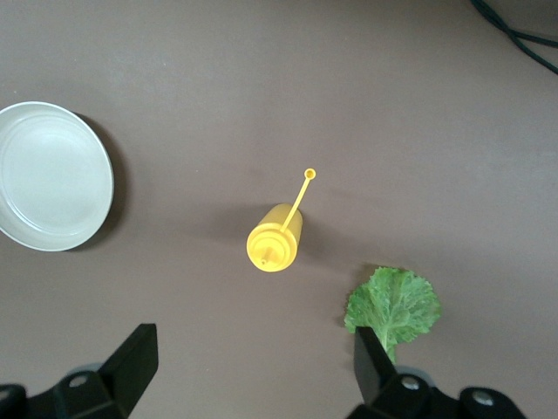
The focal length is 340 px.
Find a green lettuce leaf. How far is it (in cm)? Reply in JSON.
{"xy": [398, 303], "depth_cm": 43.7}
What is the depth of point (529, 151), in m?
0.409
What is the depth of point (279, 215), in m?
0.367
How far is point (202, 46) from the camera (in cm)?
42.6
